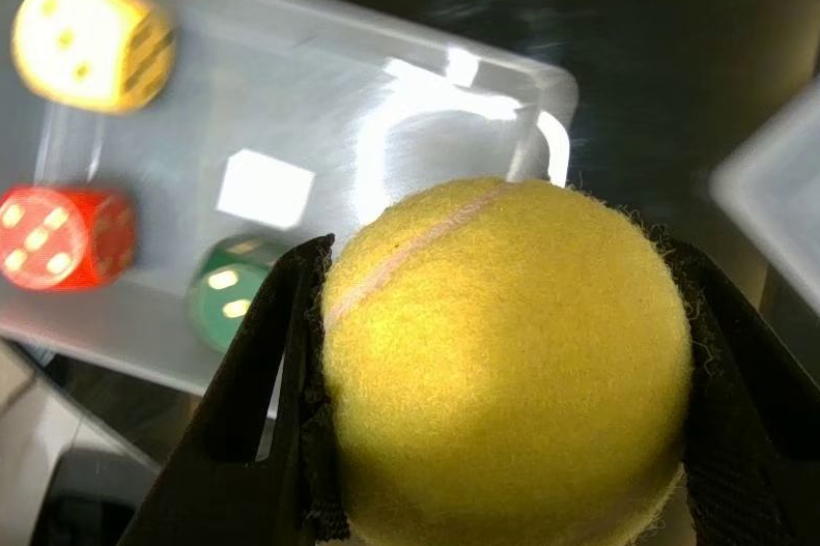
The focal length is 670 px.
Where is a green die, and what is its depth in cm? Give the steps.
Location: (243, 256)
Opposite edges: (198, 334), (256, 237)
Span in the image = √((256 - 198)² + (334 - 237)²) = 113 px
Physical span ≈ 5.6 cm
Depth = focal length × physical span / span in the image = 670 × 5.6 / 113 = 33.2 cm
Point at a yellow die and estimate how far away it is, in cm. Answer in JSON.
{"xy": [90, 38], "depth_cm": 29.3}
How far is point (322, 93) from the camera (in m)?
0.344
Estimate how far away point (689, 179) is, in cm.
34.3
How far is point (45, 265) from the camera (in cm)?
32.5
